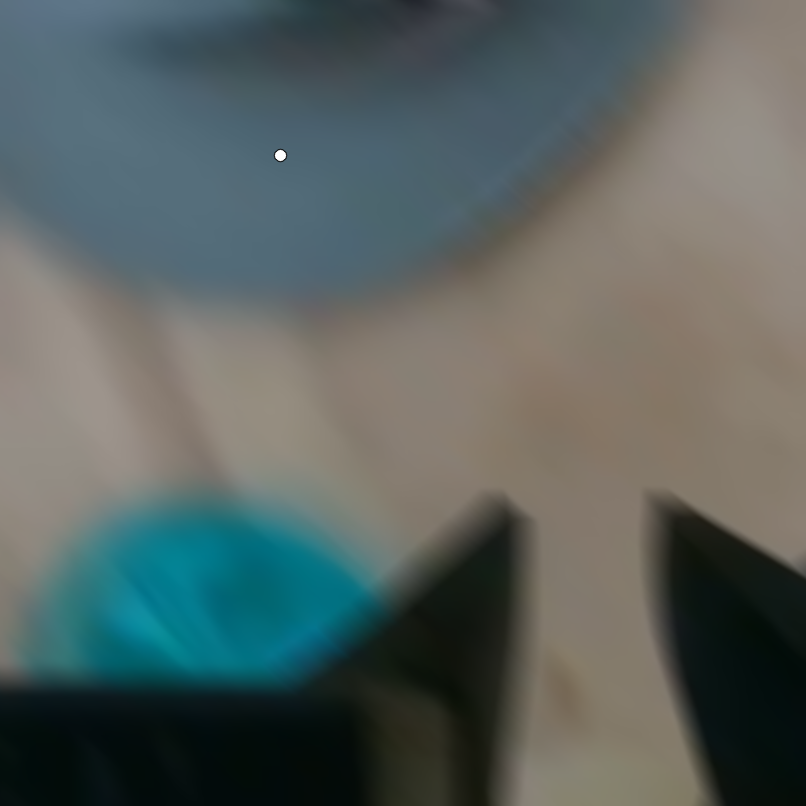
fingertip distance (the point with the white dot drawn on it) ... 14.6 centimeters
